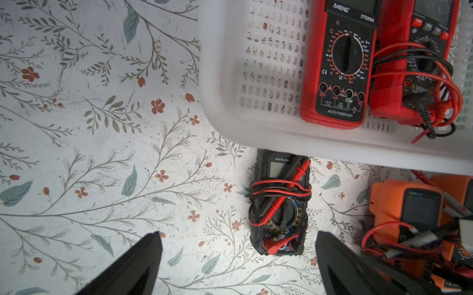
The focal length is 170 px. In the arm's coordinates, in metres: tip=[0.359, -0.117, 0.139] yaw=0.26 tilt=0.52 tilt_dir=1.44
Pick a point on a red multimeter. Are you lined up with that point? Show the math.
Red multimeter: at (421, 22)
Where the gripper would land: (215, 189)
Offset right in the image ≈ 0.242 m
Offset up in the image ≈ 0.192 m
Image right, in the arm's axes = (cos(yaw), sin(yaw)) = (cos(0.26), sin(0.26)) = (0.966, 0.257)
Image up, in the arm's axes = (-sin(yaw), cos(yaw)) = (-0.257, 0.966)
Move = offset right * image right + offset up * image up = 0.242 * (0.966, 0.257) + 0.192 * (-0.257, 0.966) = (0.184, 0.248) m
Target = tip + move = (0.359, -0.117) + (0.184, 0.248) = (0.543, 0.131) m
Distance to move = sqrt(0.184^2 + 0.248^2) = 0.309 m
Lined up (within 0.02 m)? 0.309 >= 0.02, so no
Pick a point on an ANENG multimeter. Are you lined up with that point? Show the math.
ANENG multimeter: at (344, 25)
Where the gripper would land: (215, 189)
Offset right in the image ≈ 0.153 m
Offset up in the image ≈ 0.191 m
Image right, in the arm's axes = (cos(yaw), sin(yaw)) = (cos(0.26), sin(0.26)) = (0.966, 0.257)
Image up, in the arm's axes = (-sin(yaw), cos(yaw)) = (-0.257, 0.966)
Move = offset right * image right + offset up * image up = 0.153 * (0.966, 0.257) + 0.191 * (-0.257, 0.966) = (0.099, 0.224) m
Target = tip + move = (0.359, -0.117) + (0.099, 0.224) = (0.458, 0.107) m
Distance to move = sqrt(0.099^2 + 0.224^2) = 0.245 m
Lined up (within 0.02 m)? 0.245 >= 0.02, so no
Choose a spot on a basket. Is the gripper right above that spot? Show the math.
Basket: at (253, 36)
Where the gripper would land: (215, 189)
Offset right in the image ≈ 0.049 m
Offset up in the image ≈ 0.188 m
Image right, in the arm's axes = (cos(yaw), sin(yaw)) = (cos(0.26), sin(0.26)) = (0.966, 0.257)
Image up, in the arm's axes = (-sin(yaw), cos(yaw)) = (-0.257, 0.966)
Move = offset right * image right + offset up * image up = 0.049 * (0.966, 0.257) + 0.188 * (-0.257, 0.966) = (-0.001, 0.194) m
Target = tip + move = (0.359, -0.117) + (-0.001, 0.194) = (0.358, 0.077) m
Distance to move = sqrt((-0.001)^2 + 0.194^2) = 0.194 m
Lined up (within 0.02 m)? 0.194 >= 0.02, so no
